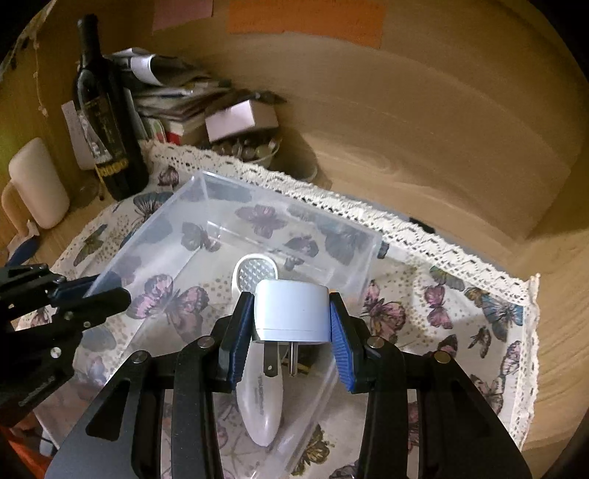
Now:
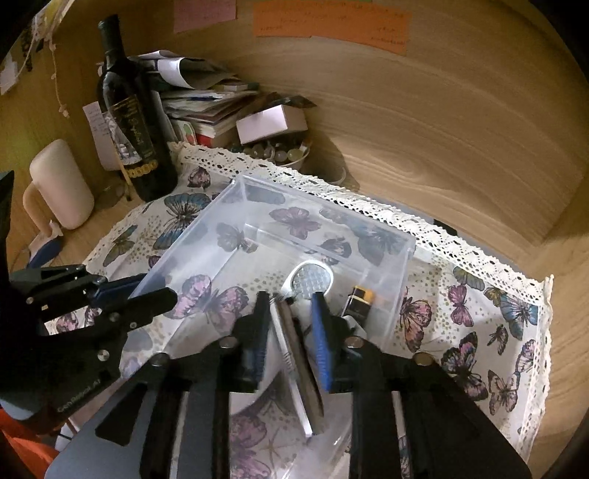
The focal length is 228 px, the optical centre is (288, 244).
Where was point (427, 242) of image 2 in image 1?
[401, 241]
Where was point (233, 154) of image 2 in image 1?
[201, 152]
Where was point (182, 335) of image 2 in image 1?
[143, 335]
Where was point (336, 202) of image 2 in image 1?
[304, 199]
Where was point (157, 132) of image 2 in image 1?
[129, 131]
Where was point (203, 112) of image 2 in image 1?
[172, 110]
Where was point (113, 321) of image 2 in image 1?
[68, 320]
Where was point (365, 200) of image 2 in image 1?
[334, 197]
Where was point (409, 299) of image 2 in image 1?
[381, 300]
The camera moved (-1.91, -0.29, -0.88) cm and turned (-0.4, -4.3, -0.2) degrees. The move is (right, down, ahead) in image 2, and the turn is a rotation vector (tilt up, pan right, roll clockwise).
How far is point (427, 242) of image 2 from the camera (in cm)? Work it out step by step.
In image 1: (401, 241)
Lens distortion: too large to triangulate
Estimated depth ≈ 23.5 cm
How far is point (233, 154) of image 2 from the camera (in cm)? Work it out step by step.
In image 1: (201, 152)
Lens distortion: too large to triangulate
Estimated depth ≈ 26.4 cm
